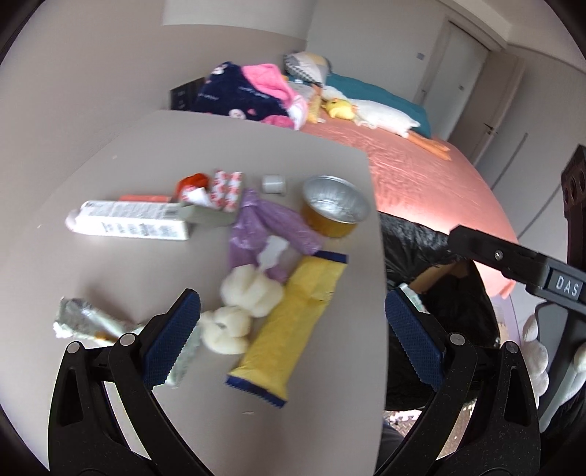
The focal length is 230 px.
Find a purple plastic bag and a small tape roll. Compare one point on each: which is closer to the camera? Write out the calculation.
Purple plastic bag: at (264, 223), depth ≈ 23.4 cm
Small tape roll: at (274, 184), depth ≈ 26.4 cm
Compare the depths: 23.4 < 26.4
Answer: purple plastic bag
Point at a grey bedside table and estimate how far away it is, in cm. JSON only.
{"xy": [128, 154], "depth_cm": 28.6}
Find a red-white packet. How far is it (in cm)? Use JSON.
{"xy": [223, 190], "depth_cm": 22.6}
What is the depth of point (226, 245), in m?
0.221
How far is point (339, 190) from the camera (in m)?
0.284
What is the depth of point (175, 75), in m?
0.406
